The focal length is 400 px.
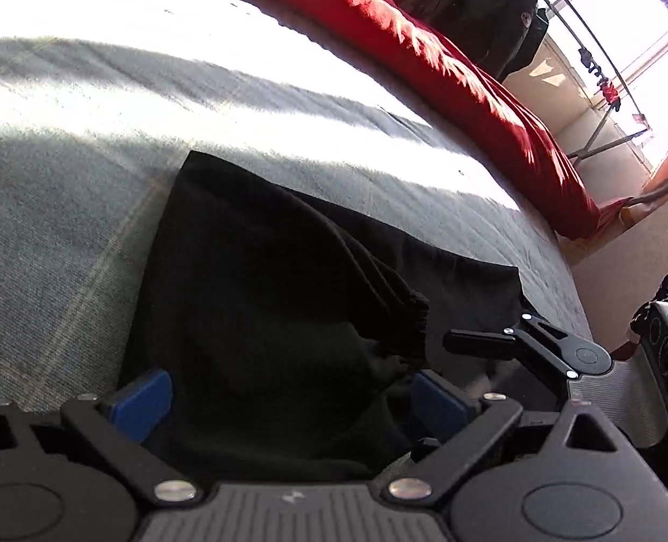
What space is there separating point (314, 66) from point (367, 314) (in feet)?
1.340

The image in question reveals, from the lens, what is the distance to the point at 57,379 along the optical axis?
0.447 feet

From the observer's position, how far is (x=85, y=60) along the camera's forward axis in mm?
240

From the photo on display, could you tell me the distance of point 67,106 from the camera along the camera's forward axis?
0.208 meters

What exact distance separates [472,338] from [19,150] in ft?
1.033

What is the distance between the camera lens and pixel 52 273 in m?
0.157

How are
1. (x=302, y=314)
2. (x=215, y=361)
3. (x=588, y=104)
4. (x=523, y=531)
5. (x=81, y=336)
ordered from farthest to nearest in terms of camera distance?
(x=588, y=104) > (x=302, y=314) > (x=215, y=361) > (x=81, y=336) > (x=523, y=531)

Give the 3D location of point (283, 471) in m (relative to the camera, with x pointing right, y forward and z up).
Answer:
(-0.021, 0.162, -0.089)

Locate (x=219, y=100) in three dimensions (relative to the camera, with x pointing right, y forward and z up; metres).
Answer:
(-0.097, 0.319, 0.151)

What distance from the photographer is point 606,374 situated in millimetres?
205

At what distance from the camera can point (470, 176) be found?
667 mm

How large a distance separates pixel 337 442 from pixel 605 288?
203.3 centimetres

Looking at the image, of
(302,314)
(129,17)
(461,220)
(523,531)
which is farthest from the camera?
(461,220)

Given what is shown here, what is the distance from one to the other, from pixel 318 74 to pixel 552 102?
2.639 metres

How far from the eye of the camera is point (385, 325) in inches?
10.22

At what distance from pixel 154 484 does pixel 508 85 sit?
9.509 ft

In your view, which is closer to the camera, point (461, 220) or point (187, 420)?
point (187, 420)

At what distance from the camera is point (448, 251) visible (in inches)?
15.60

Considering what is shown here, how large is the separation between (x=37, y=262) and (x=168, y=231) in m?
0.074

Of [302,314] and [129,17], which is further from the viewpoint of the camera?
[129,17]

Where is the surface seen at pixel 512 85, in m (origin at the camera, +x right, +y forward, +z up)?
(1.246, 2.328, 1.255)

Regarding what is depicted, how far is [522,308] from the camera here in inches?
18.99

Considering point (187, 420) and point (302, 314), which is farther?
point (302, 314)
